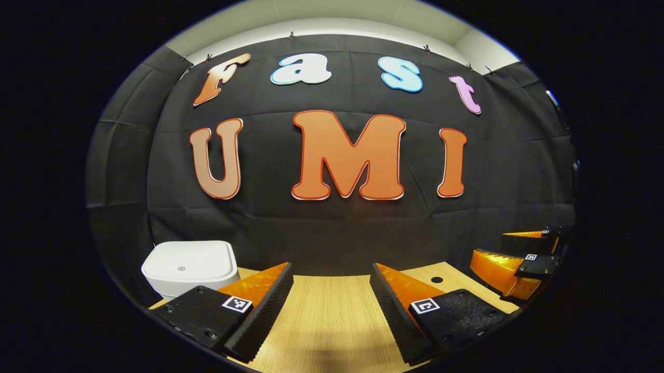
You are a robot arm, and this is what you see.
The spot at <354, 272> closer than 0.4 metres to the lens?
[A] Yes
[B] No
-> B
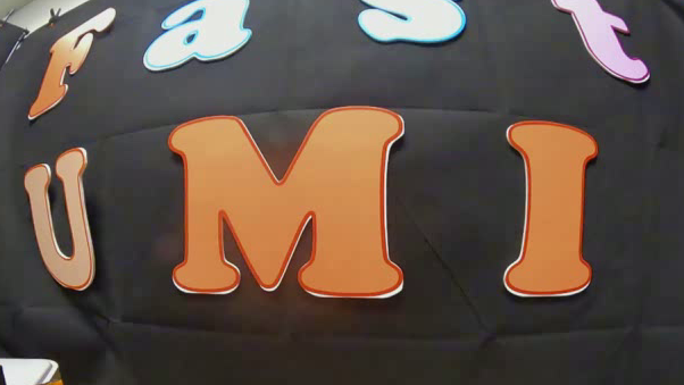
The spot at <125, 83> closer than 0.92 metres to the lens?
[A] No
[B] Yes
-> B
